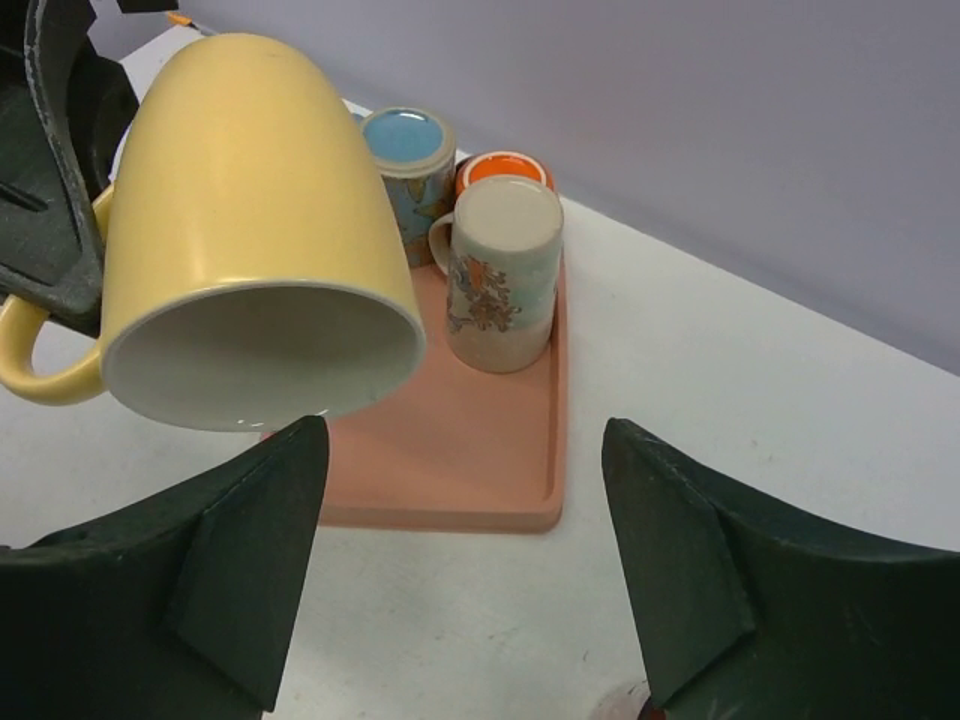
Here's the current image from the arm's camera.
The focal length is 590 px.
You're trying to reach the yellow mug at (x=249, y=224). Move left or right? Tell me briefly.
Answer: Left, no doubt.
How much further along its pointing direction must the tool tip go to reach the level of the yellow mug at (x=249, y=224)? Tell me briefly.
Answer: 1.1 inches ahead.
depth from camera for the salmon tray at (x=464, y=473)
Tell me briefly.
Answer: Its depth is about 17.6 inches.
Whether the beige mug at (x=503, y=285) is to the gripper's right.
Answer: Yes.
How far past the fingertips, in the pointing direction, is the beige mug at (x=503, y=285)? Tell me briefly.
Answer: 8.4 inches more.
